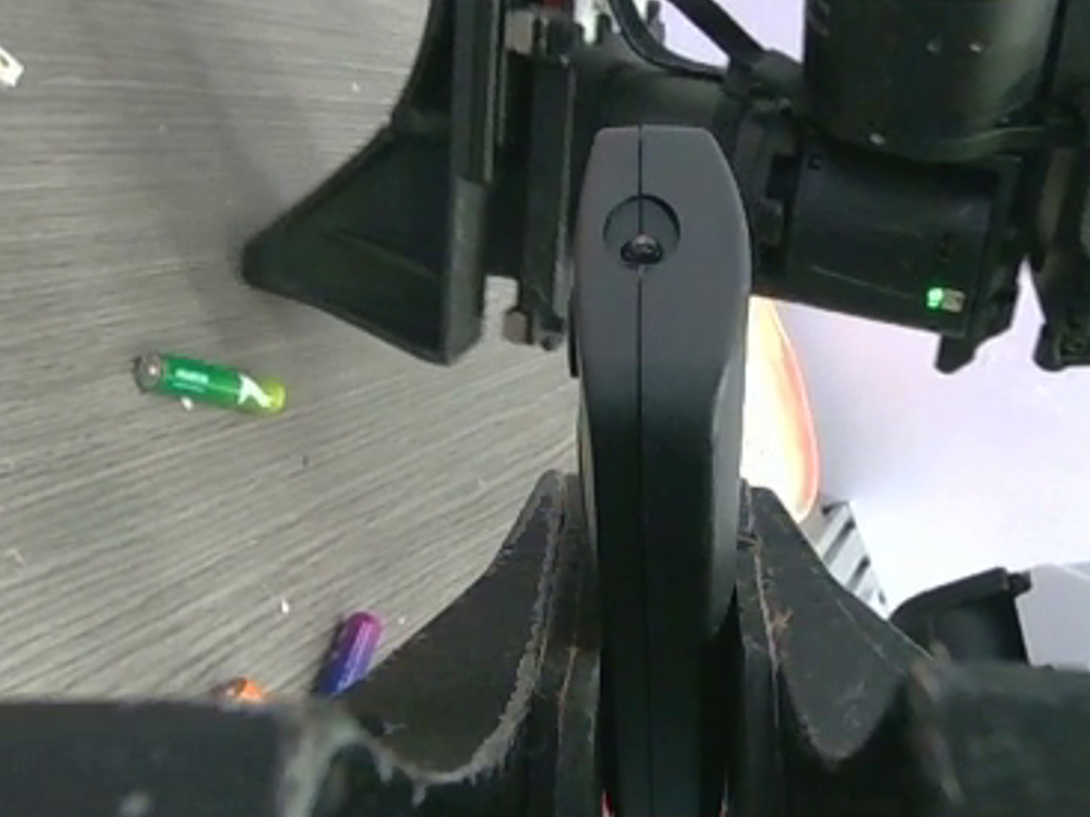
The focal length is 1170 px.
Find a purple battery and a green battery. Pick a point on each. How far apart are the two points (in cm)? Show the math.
Purple battery: pixel (354, 643), depth ≈ 32.4 cm
Green battery: pixel (176, 375), depth ≈ 29.7 cm
Gap in the image plane ≈ 8.4 cm
Depth gap = 32.4 − 29.7 = 2.7 cm
Distance = √(gap in the image plane² + depth gap²) = √(8.4² + 2.7²) = 8.8 cm
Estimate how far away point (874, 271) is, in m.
0.290
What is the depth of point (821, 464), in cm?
85.1
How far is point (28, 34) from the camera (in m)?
0.301
